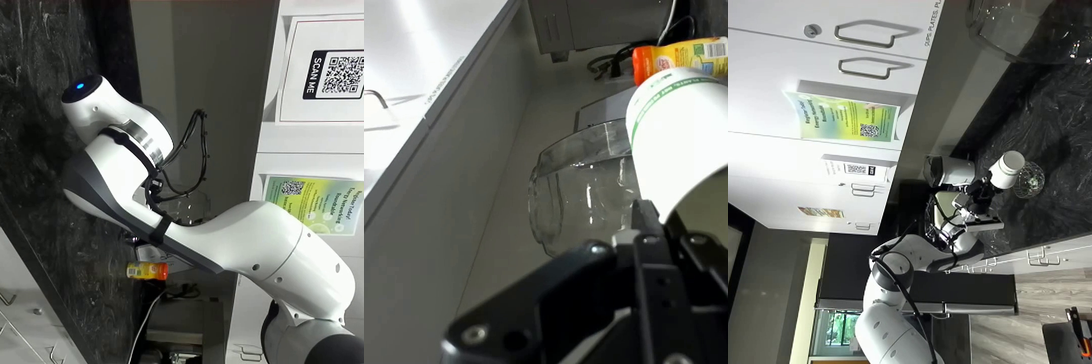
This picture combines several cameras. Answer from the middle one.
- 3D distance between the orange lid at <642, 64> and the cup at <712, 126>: 22 inches.
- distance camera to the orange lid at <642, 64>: 26 inches.
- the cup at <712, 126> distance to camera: 5 inches.
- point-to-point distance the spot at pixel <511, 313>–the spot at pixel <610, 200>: 18 inches.
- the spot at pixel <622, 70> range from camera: 46 inches.
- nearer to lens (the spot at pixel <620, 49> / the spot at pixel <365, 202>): The spot at pixel <365, 202>.
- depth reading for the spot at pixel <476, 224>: 32 inches.
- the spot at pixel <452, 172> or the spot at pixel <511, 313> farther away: The spot at pixel <452, 172>.
